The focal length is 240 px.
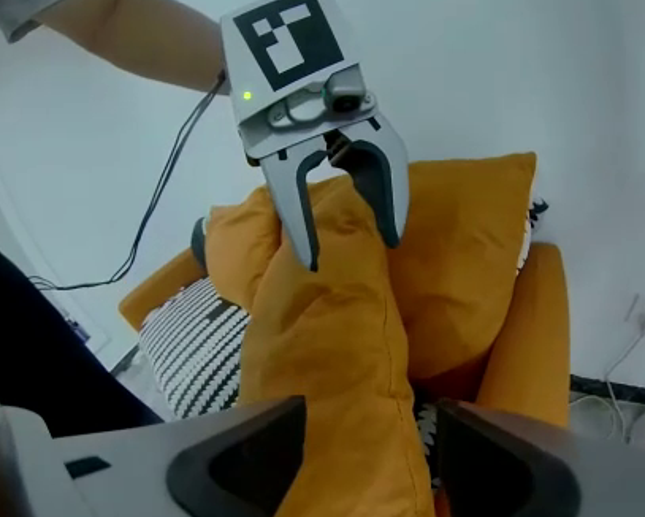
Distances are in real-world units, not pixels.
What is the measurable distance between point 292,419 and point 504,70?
0.500 meters

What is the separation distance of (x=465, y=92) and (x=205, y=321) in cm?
107.1

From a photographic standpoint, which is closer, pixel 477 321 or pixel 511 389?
pixel 511 389

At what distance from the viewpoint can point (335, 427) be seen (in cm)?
16.4

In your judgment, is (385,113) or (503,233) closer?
(503,233)

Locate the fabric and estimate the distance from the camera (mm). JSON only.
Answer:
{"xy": [336, 330], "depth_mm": 226}

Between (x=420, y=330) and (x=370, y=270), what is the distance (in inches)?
5.31

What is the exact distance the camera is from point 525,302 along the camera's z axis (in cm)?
24.4

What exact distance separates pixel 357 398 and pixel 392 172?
18.6 cm

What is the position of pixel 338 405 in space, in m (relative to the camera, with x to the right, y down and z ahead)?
(0.010, 0.120, 0.177)

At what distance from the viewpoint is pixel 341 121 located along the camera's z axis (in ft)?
0.514

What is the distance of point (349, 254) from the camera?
0.283 metres

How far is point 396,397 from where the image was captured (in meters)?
0.180

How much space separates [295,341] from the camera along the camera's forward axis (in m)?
0.236

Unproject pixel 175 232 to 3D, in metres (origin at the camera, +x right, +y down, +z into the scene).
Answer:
(-1.246, -0.229, 1.935)

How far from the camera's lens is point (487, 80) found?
28.8cm

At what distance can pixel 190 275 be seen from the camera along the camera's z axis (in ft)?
4.621
